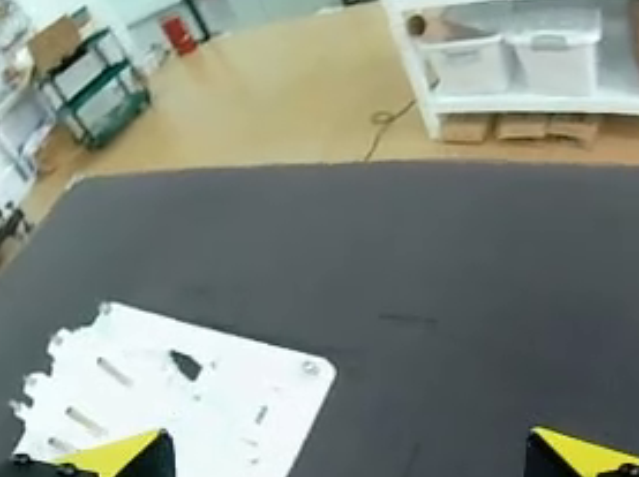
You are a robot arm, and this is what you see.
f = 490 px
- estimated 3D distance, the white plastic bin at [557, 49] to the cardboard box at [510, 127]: 334 mm
